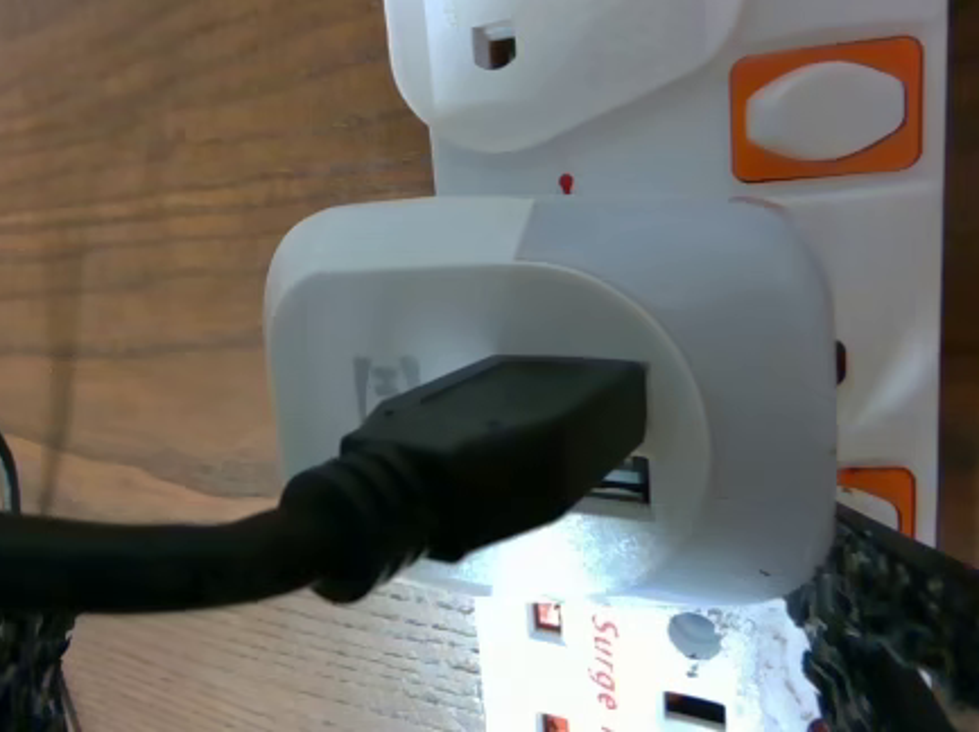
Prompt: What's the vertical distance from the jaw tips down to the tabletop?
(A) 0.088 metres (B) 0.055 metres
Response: B

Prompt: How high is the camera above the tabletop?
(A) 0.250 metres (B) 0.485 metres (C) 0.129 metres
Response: C

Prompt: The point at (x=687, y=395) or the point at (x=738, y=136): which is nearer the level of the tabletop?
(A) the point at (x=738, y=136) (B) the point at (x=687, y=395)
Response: A

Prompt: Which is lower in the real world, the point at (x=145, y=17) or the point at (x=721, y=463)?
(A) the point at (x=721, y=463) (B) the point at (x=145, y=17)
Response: B

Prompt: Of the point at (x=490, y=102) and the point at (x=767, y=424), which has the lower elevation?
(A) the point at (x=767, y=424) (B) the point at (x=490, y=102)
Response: B

